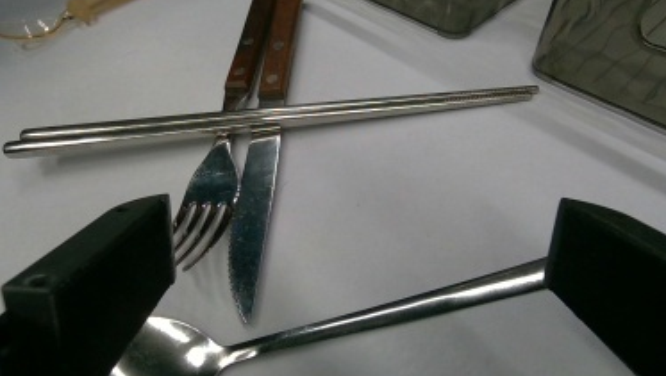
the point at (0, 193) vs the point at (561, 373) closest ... point at (561, 373)
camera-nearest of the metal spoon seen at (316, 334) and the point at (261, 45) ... metal spoon seen at (316, 334)
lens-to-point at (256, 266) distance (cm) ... 13.8
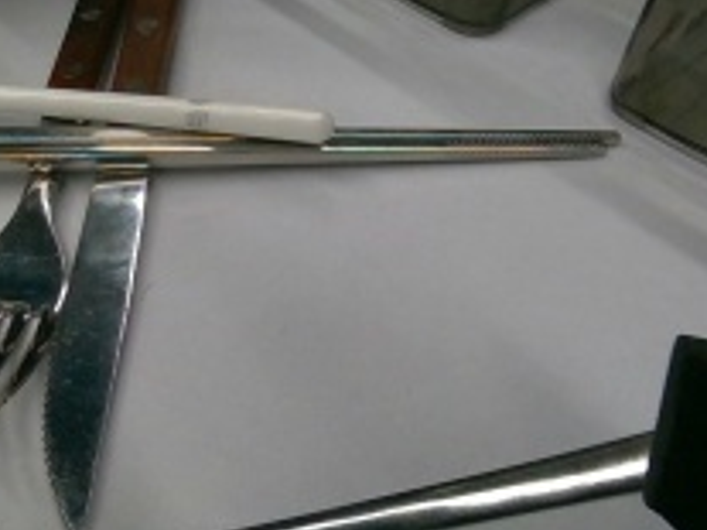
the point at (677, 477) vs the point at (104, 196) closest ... point at (677, 477)
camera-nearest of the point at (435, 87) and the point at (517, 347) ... point at (517, 347)
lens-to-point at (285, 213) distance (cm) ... 18.2
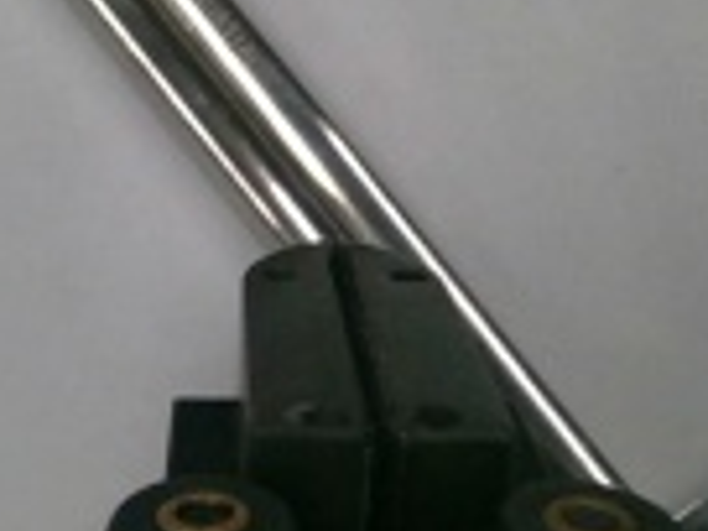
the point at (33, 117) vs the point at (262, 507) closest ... point at (262, 507)
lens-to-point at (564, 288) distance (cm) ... 11.7
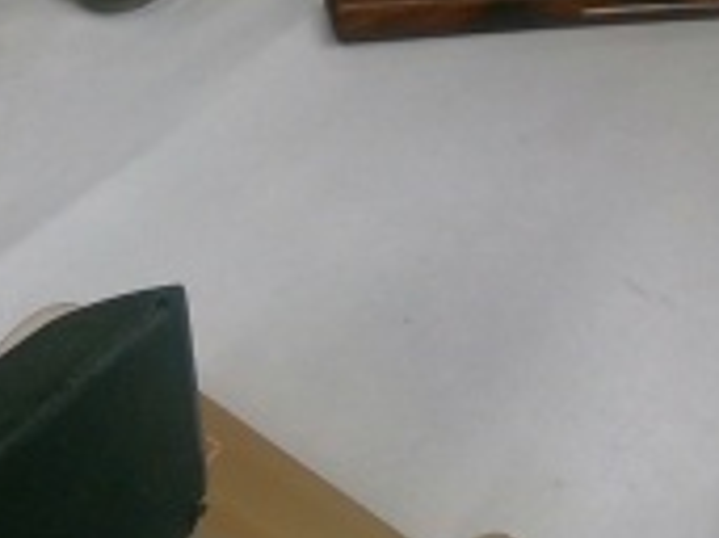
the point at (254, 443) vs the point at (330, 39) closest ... point at (254, 443)
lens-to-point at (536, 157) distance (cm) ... 18.6
